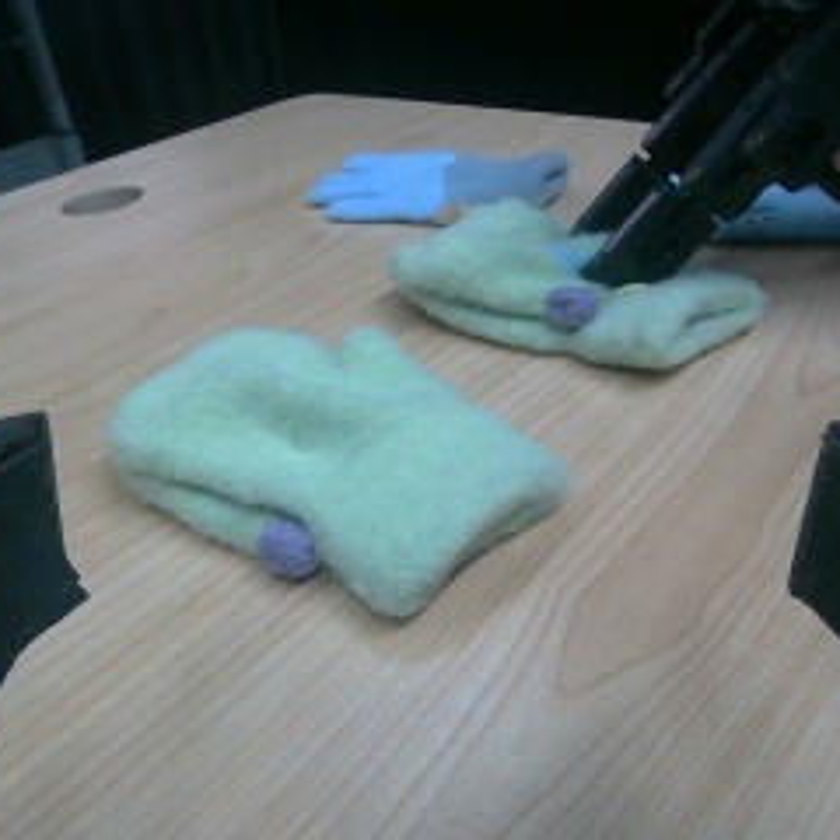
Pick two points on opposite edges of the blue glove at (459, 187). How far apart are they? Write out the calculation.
Physical size ≈ 13.0 cm
Opposite edges: (313, 187), (565, 187)
Size in the image = 565 − 313 = 252 px
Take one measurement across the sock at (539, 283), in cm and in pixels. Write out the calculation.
Physical size ≈ 10.7 cm
Opposite edges: (413, 241), (719, 343)
Size in the image = √((719 − 413)² + (343 − 241)²) = 323 px
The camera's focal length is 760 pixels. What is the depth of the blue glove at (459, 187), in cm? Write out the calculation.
Distance from the camera = focal length × physical size / size in the image = 760 × 13.0 / 252 = 39.2 cm
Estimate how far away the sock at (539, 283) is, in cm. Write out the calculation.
Distance from the camera = focal length × physical size / size in the image = 760 × 10.7 / 323 = 25.2 cm
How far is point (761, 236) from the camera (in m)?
0.299
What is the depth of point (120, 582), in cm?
18.6
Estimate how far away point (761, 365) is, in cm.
23.1
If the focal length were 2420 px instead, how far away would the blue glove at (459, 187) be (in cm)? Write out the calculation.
Distance from the camera = focal length × physical size / size in the image = 2420 × 13.0 / 252 = 124.8 cm
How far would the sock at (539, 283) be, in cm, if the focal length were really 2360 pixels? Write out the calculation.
Distance from the camera = focal length × physical size / size in the image = 2360 × 10.7 / 323 = 78.2 cm
